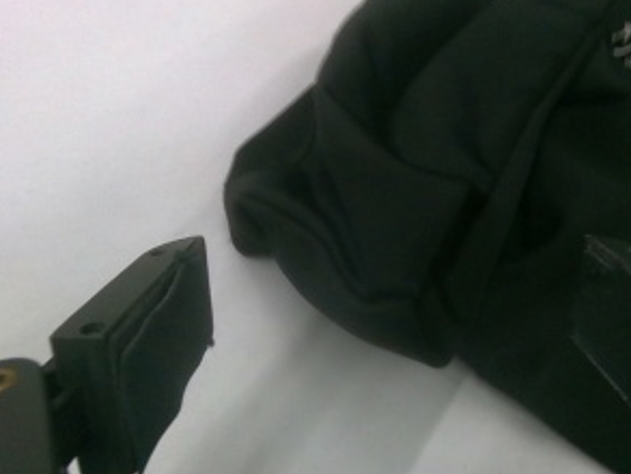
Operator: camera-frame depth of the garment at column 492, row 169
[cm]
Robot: 14.2
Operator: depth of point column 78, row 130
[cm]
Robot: 19.9
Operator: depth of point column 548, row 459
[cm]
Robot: 14.7
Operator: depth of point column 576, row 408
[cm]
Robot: 14.8
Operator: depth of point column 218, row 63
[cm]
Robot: 23.3
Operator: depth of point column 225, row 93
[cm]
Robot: 22.2
